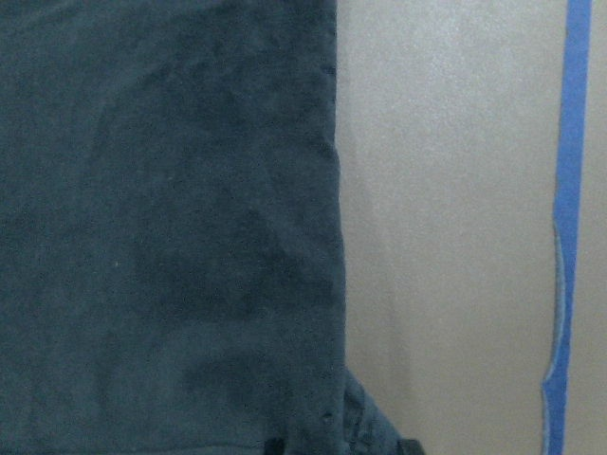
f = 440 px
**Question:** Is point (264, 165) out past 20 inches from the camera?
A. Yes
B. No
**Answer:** B

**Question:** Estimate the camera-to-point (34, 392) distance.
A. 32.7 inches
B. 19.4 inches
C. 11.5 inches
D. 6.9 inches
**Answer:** D

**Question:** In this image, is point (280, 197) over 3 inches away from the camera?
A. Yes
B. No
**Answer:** A

